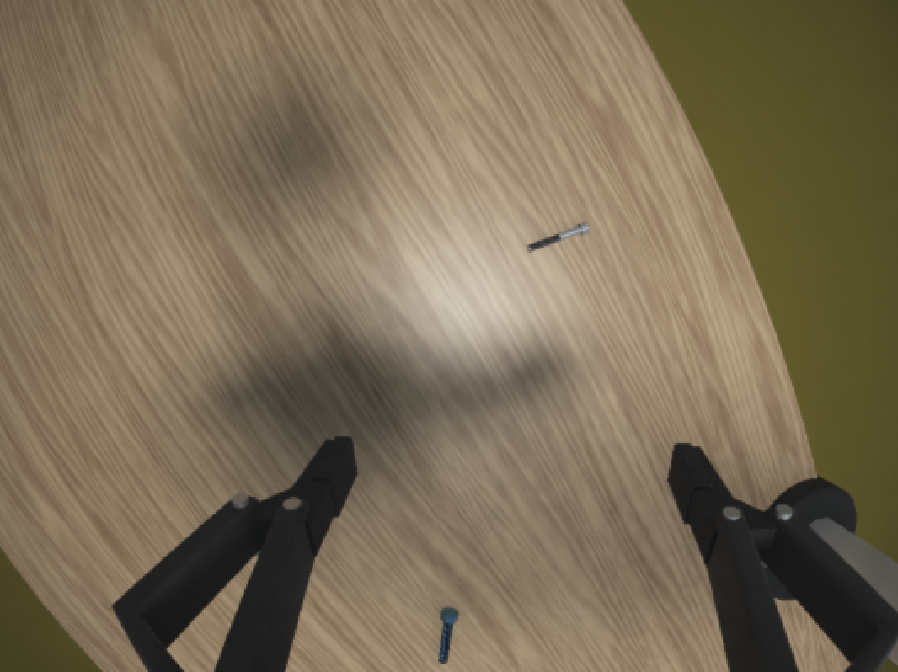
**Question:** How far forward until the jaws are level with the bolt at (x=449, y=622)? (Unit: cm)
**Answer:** 6.8

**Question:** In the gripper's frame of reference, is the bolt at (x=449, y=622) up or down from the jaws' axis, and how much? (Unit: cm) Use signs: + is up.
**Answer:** -15.7

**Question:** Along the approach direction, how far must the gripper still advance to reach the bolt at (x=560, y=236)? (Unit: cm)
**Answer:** 12.9

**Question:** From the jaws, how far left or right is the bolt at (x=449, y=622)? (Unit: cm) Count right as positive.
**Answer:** -3.7

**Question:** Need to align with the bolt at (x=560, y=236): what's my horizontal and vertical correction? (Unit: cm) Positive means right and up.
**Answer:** (2.2, 4.5)

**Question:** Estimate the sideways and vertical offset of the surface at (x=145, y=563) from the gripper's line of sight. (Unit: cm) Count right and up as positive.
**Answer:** (-21.4, -11.4)

